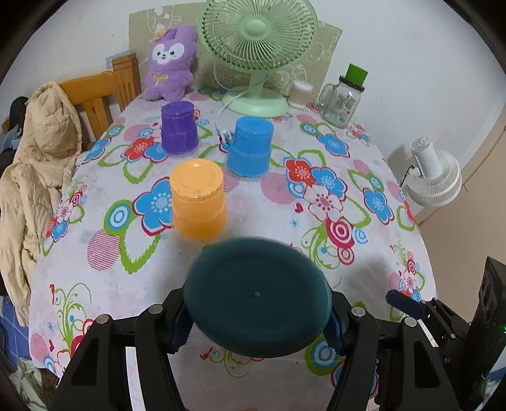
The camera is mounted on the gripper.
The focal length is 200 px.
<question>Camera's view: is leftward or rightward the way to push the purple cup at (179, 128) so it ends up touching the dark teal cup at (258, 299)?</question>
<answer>Rightward</answer>
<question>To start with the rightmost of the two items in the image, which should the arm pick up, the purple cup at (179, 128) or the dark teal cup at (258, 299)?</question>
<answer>The dark teal cup</answer>
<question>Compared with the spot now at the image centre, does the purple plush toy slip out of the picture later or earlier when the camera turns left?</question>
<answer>Later</answer>
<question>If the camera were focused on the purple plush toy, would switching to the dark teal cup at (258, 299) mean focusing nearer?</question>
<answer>Yes</answer>
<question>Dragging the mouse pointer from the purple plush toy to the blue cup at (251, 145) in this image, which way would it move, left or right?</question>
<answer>Right</answer>
